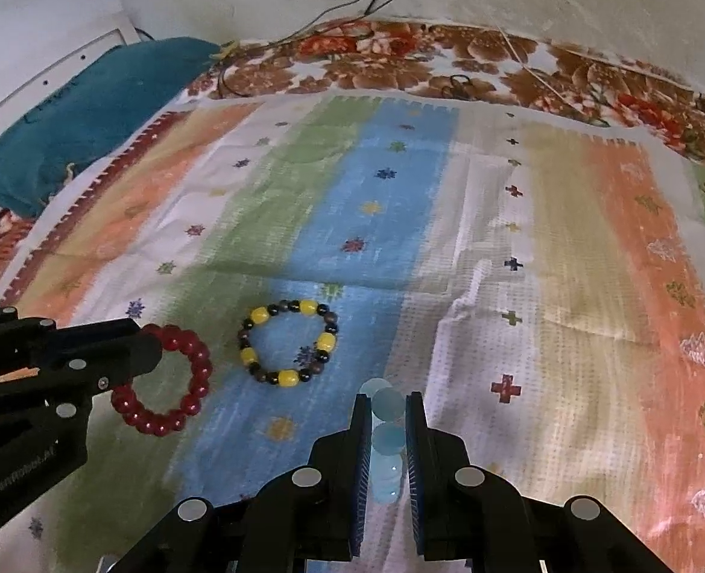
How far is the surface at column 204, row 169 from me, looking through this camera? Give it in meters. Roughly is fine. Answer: I'd say 0.47 meters.
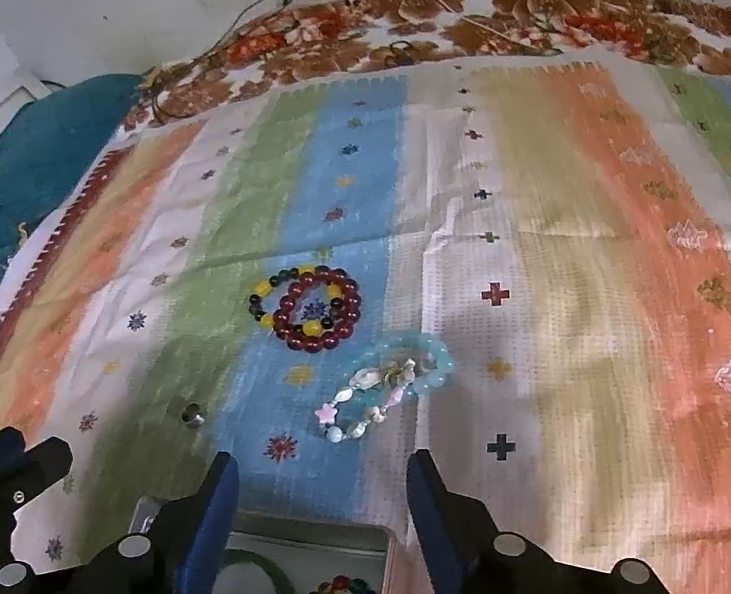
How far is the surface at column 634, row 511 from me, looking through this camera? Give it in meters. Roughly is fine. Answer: I'd say 0.19 meters.
